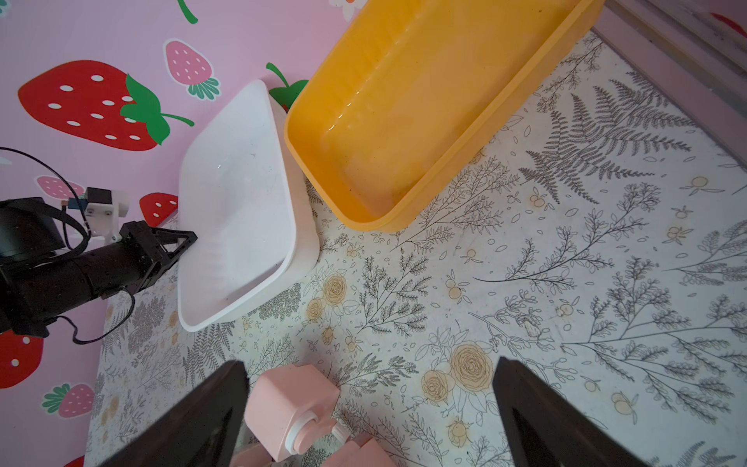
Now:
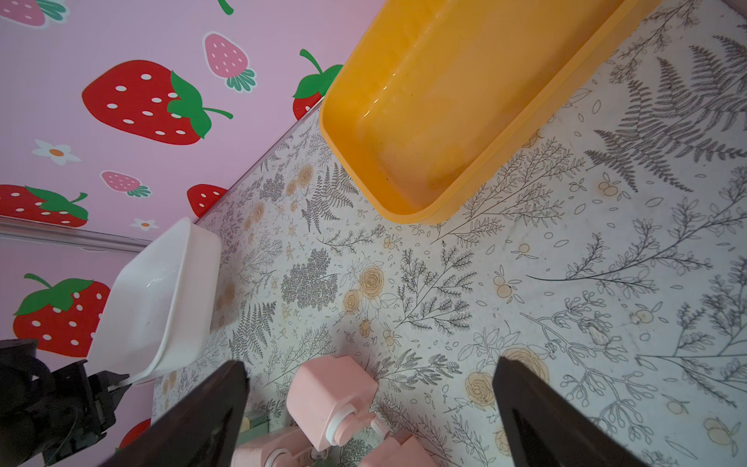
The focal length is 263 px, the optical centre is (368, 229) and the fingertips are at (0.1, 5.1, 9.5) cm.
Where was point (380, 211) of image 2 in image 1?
[343, 221]
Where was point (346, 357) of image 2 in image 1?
[308, 365]
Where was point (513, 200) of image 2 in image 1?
[461, 210]
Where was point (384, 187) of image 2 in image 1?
[347, 198]
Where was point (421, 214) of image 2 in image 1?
[380, 221]
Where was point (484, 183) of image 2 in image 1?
[437, 194]
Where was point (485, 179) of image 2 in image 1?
[438, 191]
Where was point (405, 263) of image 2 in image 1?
[366, 270]
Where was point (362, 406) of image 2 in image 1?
[323, 413]
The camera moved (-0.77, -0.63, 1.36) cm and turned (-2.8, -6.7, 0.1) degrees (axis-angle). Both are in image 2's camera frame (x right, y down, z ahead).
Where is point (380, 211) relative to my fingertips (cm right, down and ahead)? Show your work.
Match in image 1: (343, 221)
Lens distortion: small
With the camera's turn undone = (343, 221) rotated by (2.8, 6.7, -0.1) degrees = (374, 208)
Disparity in x = 374 - 380 = -6 px, too small to triangulate
Estimated depth ≈ 26.8 cm
Right of the camera ≈ 1.2 cm
Down from the camera ≈ -1.6 cm
Offset = (right, down, depth) - fingertips = (1.2, -1.6, 26.8) - (0.1, 5.1, 9.5) = (1.1, -6.7, 17.3) cm
If I closed now, would that point be between the fingertips? no
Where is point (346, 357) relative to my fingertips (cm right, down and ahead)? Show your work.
Match in image 1: (308, 365)
Lens distortion: small
With the camera's turn undone = (308, 365) rotated by (2.8, 6.7, -0.1) degrees = (341, 347)
Disparity in y = 347 - 357 = -10 px
Pixels from centre = 347 - 229 = 118 px
Depth = (focal length · move down - pixels from centre · move ahead) / disparity = (263 · (-0.63) - 118 · 1.36) / (-10) = (-165.69 - 160.48) / (-10) = -326.17 / (-10) = 32.6 cm
Right of the camera ≈ -2.8 cm
Down from the camera ≈ 14.9 cm
Offset = (right, down, depth) - fingertips = (-2.8, 14.9, 32.6) - (0.1, 5.1, 9.5) = (-2.9, 9.8, 23.1) cm
If I closed now, would that point be between the fingertips? no
